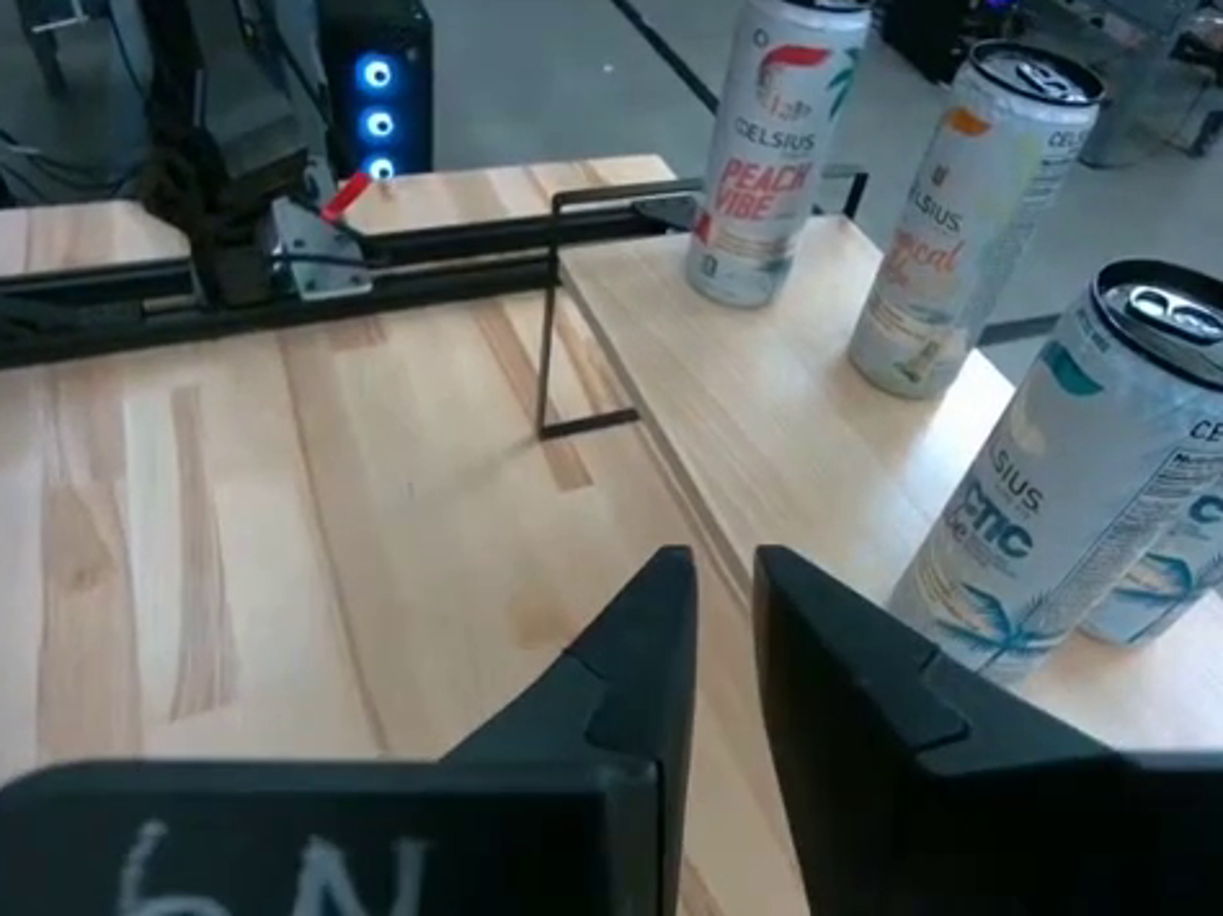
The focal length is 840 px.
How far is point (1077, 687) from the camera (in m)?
0.319
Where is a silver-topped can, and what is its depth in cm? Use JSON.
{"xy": [1167, 370], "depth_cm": 20.2}
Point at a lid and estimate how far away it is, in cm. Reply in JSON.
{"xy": [1190, 323], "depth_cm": 21.6}
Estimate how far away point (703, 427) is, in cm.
38.7
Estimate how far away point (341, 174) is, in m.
2.062
